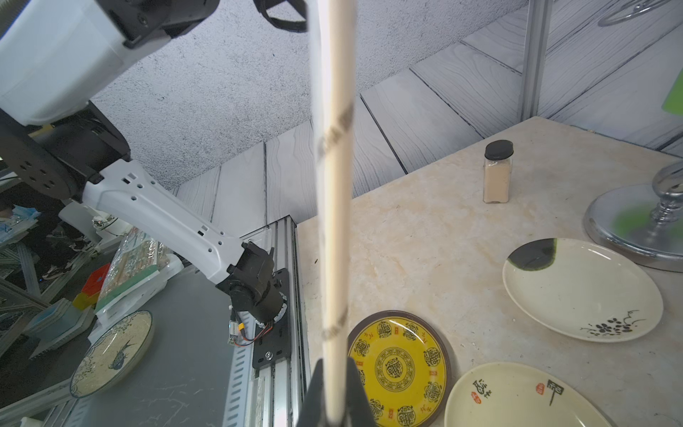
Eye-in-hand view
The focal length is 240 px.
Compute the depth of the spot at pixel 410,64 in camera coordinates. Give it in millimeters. Approximately 549 millimeters
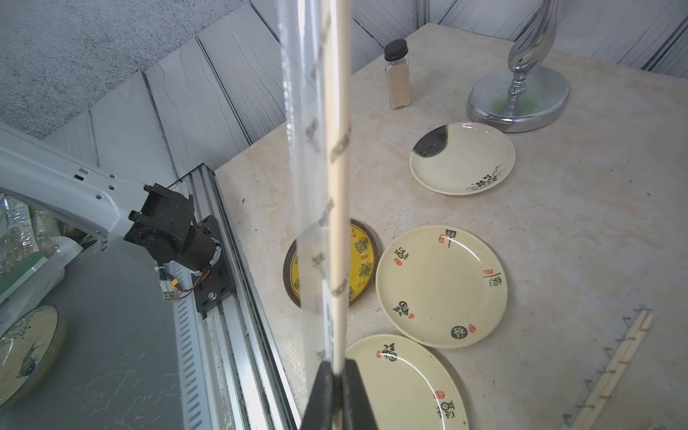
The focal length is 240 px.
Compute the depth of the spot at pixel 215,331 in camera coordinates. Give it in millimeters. Approximately 372 millimeters
